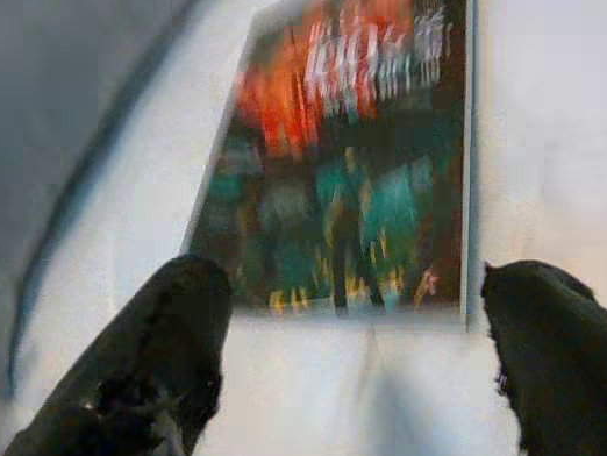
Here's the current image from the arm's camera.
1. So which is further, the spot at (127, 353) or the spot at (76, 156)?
The spot at (76, 156).
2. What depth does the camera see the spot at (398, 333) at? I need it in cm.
Around 16.5 centimeters.
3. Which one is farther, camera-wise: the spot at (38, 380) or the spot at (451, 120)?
The spot at (38, 380).
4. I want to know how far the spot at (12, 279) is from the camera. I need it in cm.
Around 33.5 centimeters.
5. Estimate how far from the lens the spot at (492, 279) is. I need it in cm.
Around 10.0 centimeters.
